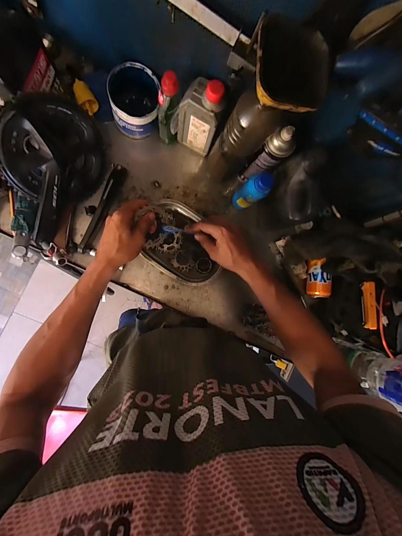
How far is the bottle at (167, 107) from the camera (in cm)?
49.1
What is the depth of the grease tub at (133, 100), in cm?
51.1
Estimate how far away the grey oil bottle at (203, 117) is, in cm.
48.4
